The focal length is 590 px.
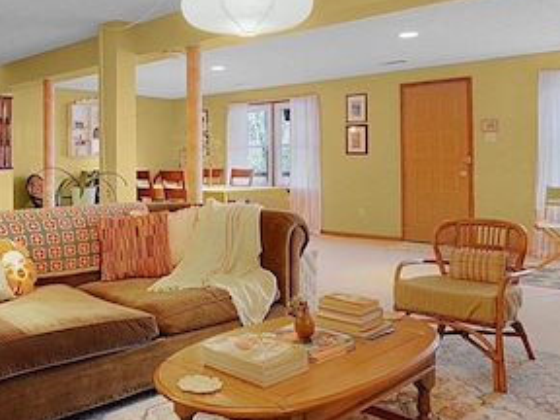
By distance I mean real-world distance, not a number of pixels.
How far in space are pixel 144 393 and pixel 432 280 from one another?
166cm

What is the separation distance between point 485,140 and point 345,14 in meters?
4.33

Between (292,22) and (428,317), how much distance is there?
171cm

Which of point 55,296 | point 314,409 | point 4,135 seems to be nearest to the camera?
point 314,409

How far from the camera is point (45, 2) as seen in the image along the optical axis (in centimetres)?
433

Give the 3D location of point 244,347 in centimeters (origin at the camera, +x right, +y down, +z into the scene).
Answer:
(-14, 47, 213)

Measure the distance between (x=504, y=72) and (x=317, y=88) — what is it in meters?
2.67

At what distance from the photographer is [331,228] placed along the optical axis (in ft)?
30.2

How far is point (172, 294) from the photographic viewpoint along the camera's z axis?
9.91ft

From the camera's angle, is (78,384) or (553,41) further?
(553,41)

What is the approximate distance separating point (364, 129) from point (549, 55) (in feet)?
8.23

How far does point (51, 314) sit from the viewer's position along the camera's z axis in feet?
8.27

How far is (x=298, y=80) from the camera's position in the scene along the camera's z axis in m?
8.96

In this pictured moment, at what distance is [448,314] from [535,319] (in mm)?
1548

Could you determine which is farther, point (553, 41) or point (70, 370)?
point (553, 41)

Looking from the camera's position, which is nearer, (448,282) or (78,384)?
(78,384)

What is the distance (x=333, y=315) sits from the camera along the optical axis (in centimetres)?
259

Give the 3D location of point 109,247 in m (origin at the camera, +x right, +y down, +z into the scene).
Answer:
(-1.01, 0.22, 3.41)

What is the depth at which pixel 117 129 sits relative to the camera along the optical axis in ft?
16.8

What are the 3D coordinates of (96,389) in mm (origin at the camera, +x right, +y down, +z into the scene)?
(-804, 771, 2553)

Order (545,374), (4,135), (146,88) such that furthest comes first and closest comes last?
(146,88) → (4,135) → (545,374)

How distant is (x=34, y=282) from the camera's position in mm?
3009

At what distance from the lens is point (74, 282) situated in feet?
10.9
